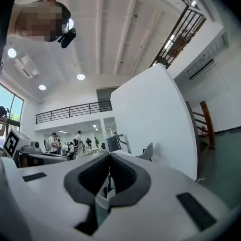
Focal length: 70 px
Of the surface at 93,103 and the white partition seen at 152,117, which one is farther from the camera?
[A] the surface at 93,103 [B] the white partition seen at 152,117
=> [A] the surface at 93,103
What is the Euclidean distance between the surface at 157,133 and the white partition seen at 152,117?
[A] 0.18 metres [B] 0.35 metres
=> [B] 0.35 metres
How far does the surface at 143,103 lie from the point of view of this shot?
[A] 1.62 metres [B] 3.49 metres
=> [A] 1.62 metres
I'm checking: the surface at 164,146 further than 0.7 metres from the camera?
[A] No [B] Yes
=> [B] Yes
